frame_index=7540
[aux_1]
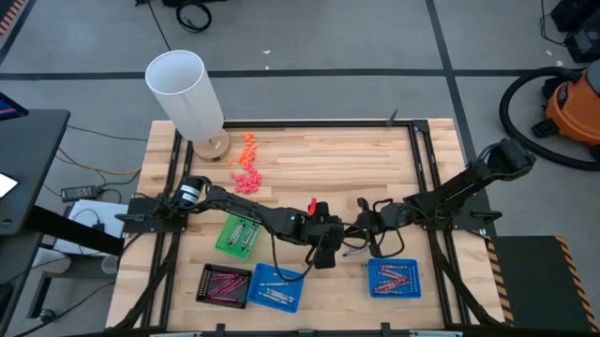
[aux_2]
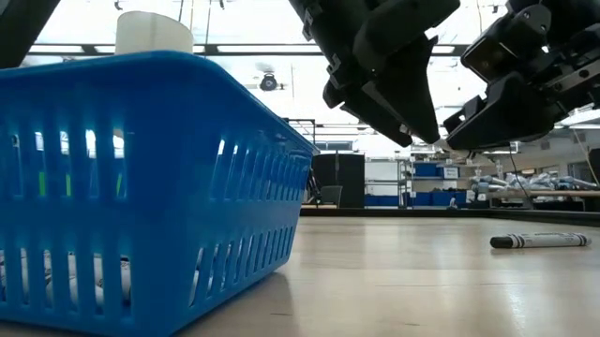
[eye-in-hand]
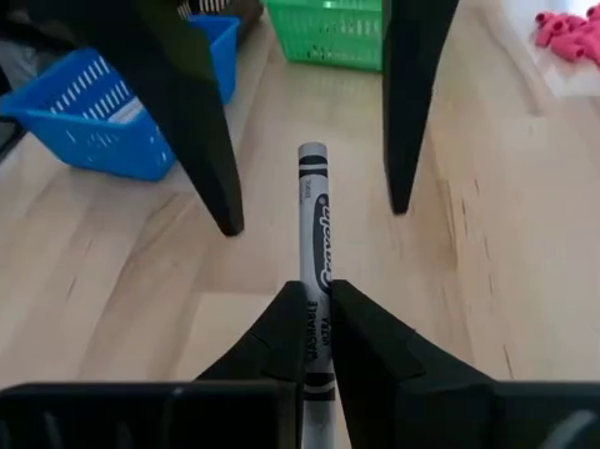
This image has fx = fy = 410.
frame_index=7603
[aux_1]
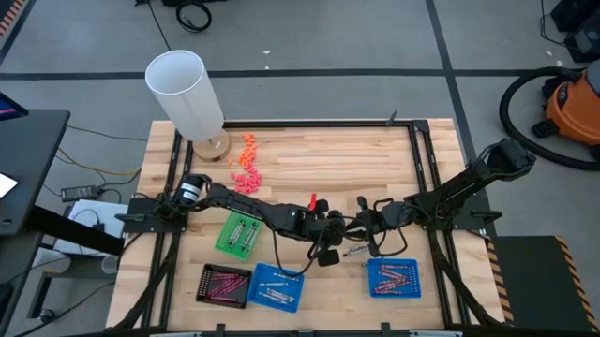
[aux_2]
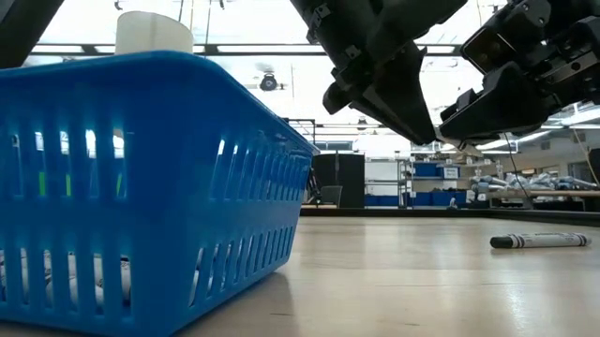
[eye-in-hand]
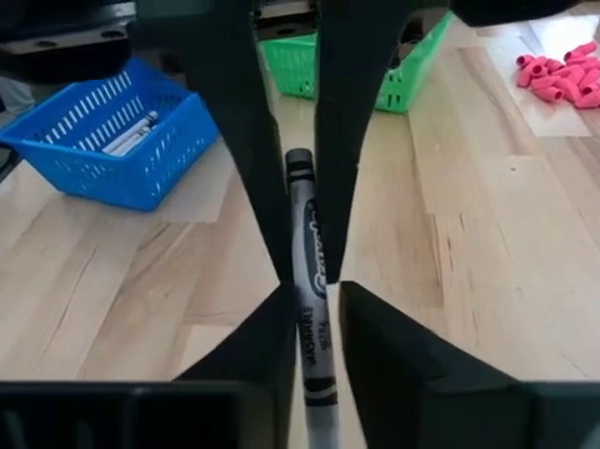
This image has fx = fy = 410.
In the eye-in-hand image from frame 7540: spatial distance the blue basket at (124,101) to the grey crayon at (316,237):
0.304 metres
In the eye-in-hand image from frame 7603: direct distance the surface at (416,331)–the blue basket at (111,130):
0.340 metres
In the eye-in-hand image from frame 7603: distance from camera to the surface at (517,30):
0.472 metres
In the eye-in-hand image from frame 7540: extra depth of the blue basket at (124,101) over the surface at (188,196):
0.080 metres
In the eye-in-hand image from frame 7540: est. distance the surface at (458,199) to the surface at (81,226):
0.236 metres
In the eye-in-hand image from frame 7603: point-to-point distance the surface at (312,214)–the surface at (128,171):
0.179 metres
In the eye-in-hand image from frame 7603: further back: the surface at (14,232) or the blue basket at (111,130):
the blue basket at (111,130)
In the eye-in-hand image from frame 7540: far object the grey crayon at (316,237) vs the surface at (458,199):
the surface at (458,199)
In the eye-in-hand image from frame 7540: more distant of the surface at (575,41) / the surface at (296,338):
the surface at (575,41)
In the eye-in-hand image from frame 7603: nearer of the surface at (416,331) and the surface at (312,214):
the surface at (416,331)
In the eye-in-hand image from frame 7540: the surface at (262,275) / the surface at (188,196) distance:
0.085 metres
